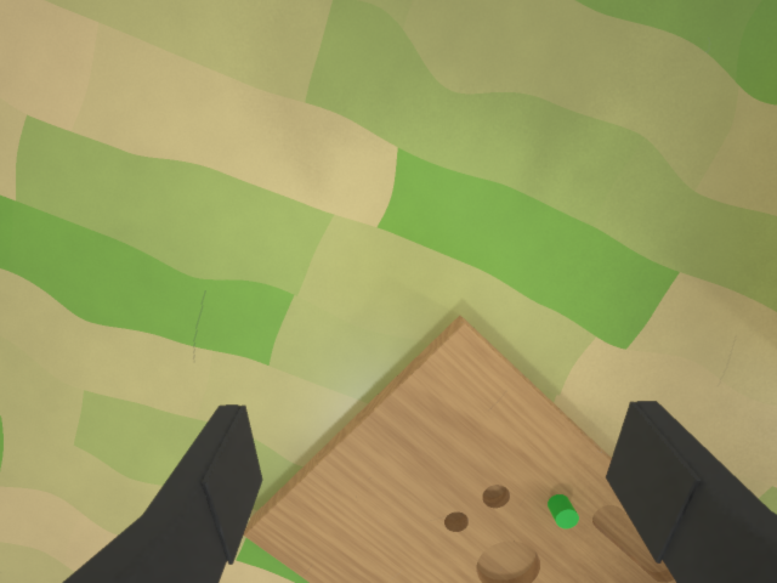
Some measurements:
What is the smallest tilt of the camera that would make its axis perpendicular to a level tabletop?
14 deg

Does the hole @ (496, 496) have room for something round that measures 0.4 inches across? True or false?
true

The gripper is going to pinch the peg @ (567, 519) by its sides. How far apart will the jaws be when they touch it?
0.4 inches

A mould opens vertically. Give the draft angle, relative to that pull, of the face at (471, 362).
90 deg

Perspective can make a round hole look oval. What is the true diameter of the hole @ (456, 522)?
0.5 inches

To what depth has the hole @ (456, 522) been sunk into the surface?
0.3 inches

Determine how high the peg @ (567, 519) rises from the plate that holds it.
0.4 inches

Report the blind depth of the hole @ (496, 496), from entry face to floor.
0.3 inches

